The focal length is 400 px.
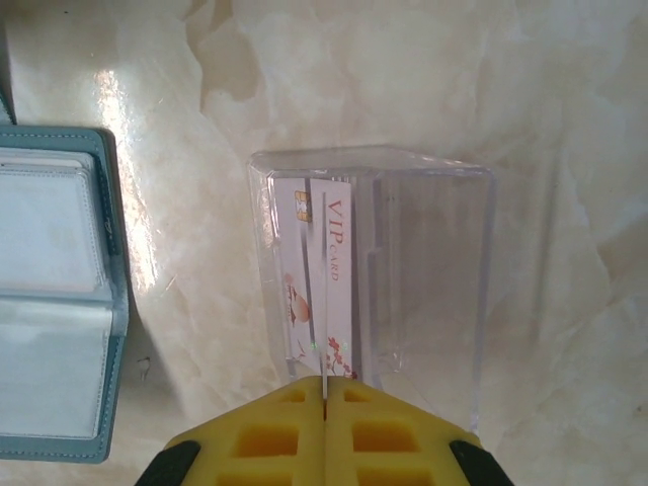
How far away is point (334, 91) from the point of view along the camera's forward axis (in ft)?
0.531

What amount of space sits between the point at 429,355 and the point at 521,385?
0.051 m

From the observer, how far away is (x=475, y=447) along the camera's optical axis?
62mm

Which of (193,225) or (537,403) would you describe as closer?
(193,225)

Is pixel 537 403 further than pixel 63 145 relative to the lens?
Yes

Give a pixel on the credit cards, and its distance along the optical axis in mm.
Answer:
[329, 253], 145 mm

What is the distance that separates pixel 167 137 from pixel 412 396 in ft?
0.573

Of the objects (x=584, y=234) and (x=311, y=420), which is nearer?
(x=311, y=420)

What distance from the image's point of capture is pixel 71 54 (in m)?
0.162

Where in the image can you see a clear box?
(430, 263)

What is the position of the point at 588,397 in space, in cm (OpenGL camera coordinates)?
(13.7, -7.8, -20.4)

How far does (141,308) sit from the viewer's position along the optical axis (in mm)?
200

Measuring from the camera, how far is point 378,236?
0.179 metres

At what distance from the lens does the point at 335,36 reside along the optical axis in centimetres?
15.5

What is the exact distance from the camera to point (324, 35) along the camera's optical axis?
0.510 ft

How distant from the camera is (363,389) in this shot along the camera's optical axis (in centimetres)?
8.2

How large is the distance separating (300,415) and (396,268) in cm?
12.1

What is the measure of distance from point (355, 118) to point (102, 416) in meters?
0.178

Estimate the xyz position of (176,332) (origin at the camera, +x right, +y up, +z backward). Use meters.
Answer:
(-0.076, -0.044, -0.204)
